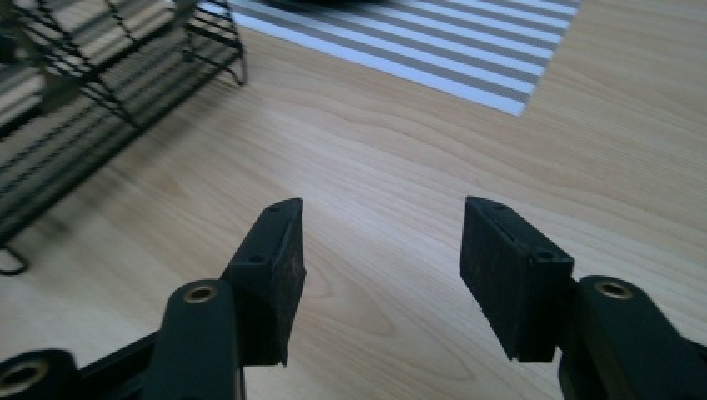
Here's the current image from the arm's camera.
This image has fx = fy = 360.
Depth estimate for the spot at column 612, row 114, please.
24cm.
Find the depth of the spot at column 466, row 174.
22cm.
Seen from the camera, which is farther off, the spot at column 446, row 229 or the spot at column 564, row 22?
The spot at column 564, row 22.
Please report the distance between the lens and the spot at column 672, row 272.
18cm.
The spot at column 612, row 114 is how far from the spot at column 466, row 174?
12cm.
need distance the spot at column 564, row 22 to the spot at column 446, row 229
23cm.
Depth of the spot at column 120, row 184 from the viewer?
24cm.
